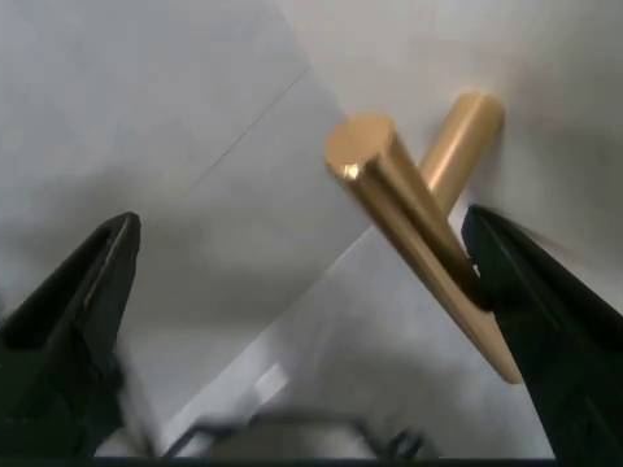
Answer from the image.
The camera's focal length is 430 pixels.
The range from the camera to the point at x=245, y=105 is 610mm.
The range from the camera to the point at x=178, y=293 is 773mm.
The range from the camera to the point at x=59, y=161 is 530mm.
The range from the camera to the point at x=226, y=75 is 570mm.
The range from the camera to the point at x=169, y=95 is 548mm.
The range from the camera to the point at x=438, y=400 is 732mm.
